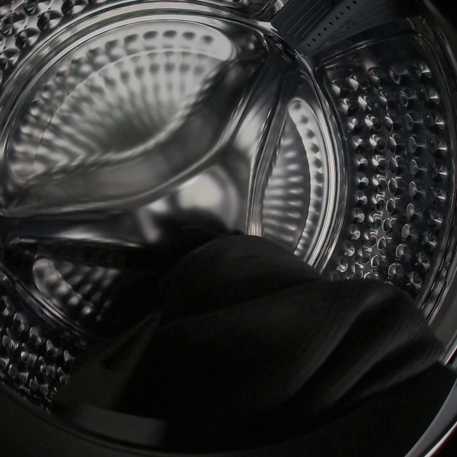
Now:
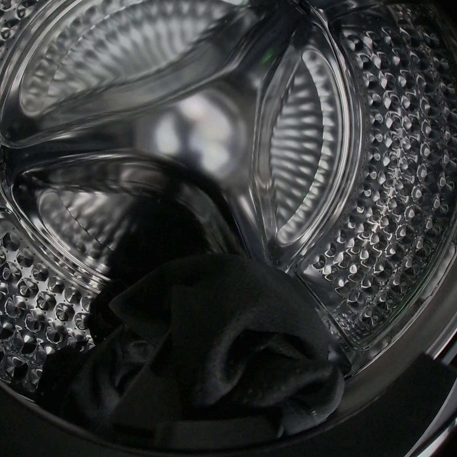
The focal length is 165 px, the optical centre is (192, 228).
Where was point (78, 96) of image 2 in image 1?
[70, 171]
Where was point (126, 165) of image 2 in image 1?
[122, 244]
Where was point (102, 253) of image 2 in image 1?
[98, 316]
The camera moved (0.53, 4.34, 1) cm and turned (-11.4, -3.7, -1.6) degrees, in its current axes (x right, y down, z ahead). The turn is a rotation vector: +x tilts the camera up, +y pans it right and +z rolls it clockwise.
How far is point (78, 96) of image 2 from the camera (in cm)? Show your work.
Match in image 1: (70, 171)
Lens distortion: too large to triangulate
Depth by eye ≈ 11.0 cm
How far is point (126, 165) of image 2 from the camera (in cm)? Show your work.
Match in image 1: (122, 244)
Lens distortion: too large to triangulate
Depth by eye ≈ 14.5 cm
